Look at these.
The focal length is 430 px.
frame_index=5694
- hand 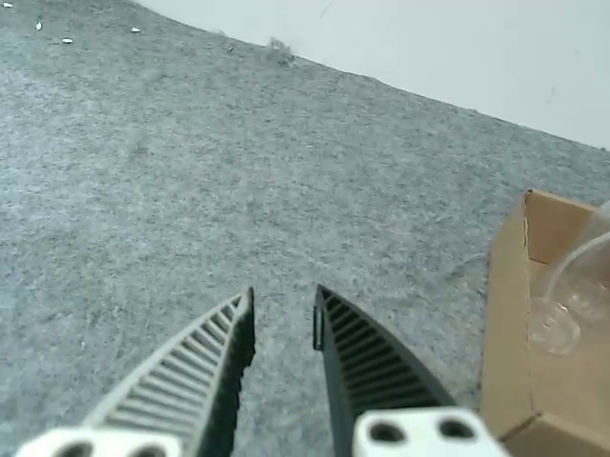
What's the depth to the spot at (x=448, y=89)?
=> 420 millimeters
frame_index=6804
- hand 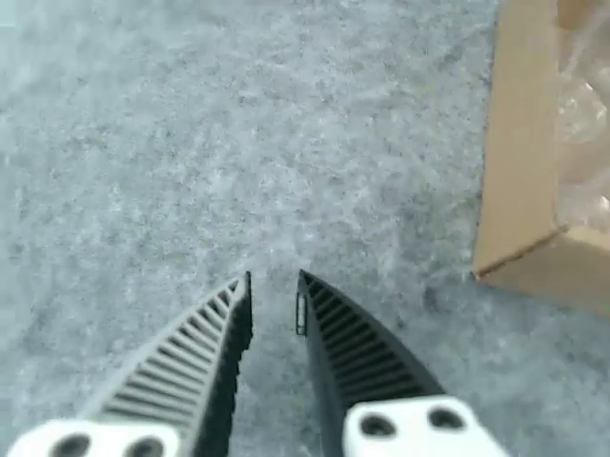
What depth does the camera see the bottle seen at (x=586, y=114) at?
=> 180 millimeters
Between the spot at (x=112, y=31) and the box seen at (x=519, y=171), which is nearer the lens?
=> the box seen at (x=519, y=171)
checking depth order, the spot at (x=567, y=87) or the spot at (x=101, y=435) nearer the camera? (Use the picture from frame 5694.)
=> the spot at (x=101, y=435)
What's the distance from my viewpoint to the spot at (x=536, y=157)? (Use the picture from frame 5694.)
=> 336 millimeters
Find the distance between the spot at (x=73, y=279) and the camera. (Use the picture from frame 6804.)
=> 156 millimeters
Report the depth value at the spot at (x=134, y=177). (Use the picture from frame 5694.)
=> 260 millimeters
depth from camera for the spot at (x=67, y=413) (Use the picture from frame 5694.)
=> 177 millimeters
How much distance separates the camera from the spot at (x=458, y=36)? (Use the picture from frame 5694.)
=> 398 millimeters
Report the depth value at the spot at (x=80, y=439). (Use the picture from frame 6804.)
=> 71 millimeters
